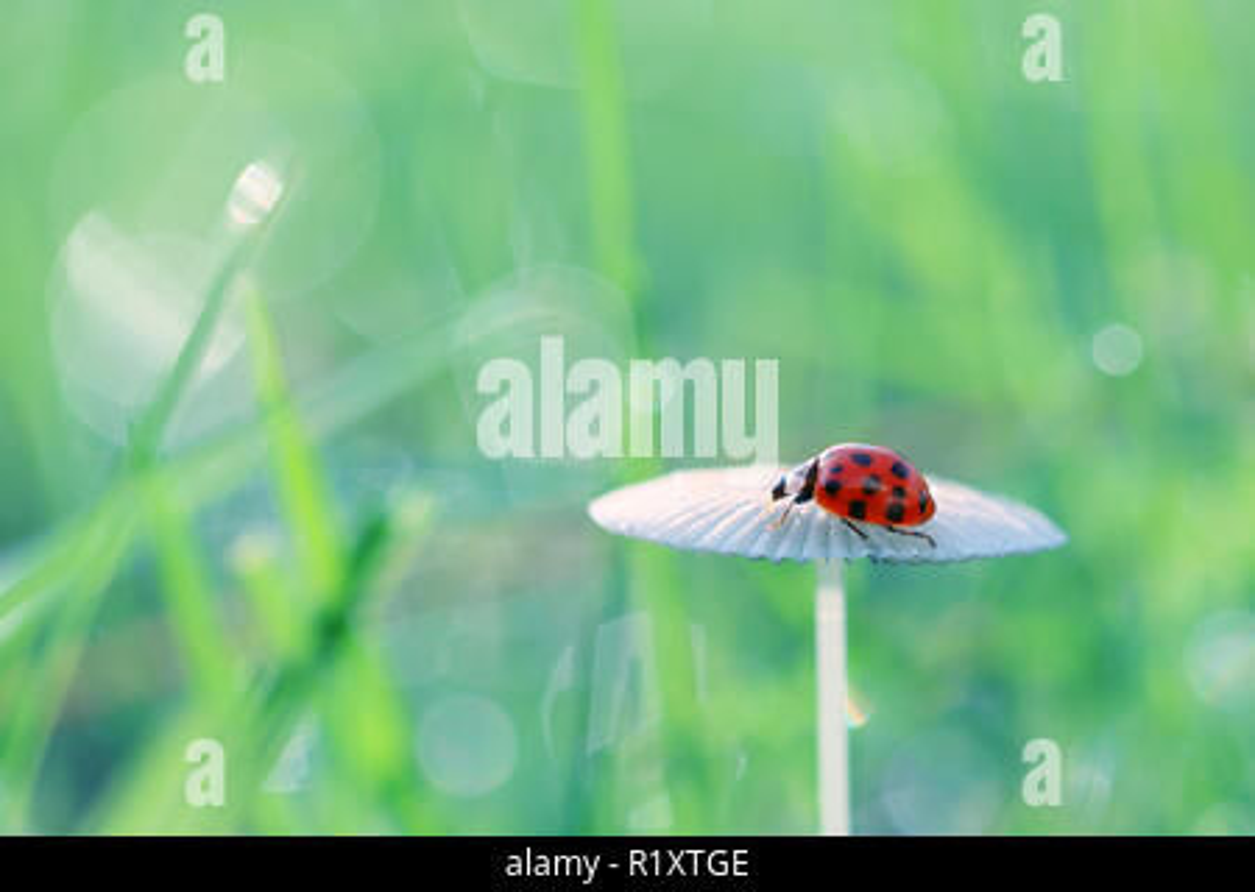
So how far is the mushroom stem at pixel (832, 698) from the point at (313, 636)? roughly 0.037m
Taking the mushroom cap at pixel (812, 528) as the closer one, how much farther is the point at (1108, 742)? Looks like 0.042m.
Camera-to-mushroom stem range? 0.097m from the camera.
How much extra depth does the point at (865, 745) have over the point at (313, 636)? Looks like 0.027m.
